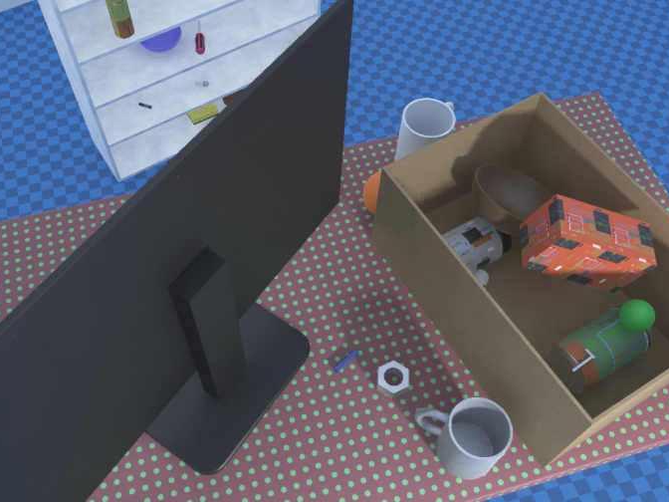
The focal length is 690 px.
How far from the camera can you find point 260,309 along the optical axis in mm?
935

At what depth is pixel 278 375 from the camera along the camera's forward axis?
886 mm

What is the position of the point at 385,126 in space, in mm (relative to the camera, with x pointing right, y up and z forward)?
(176, 427, 2390)

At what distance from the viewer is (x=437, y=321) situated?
3.046 feet

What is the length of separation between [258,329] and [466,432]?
29.7 cm

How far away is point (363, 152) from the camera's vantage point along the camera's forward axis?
1.098 meters

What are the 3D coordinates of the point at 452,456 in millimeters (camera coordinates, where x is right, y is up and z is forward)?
(135, -236, 799)

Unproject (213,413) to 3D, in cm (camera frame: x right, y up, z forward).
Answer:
(-15.1, -20.3, 85.6)

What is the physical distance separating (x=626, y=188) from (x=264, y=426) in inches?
21.43

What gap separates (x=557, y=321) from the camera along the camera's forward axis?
3.118ft

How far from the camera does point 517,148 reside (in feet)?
3.396

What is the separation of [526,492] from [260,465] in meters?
1.144

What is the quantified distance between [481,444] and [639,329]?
0.779 feet

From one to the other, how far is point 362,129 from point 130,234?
6.227 feet

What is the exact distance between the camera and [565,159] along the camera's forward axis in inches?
37.74

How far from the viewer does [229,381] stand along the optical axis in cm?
85.8

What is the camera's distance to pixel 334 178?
0.890 m
